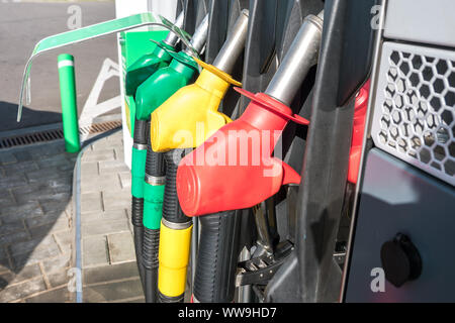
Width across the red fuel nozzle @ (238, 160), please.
approx. 11.4 cm
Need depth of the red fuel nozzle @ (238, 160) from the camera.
approx. 93.7 cm
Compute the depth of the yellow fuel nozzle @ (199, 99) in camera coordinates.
approx. 111.2 cm
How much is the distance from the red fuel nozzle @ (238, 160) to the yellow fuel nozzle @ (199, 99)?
approx. 20.9 cm
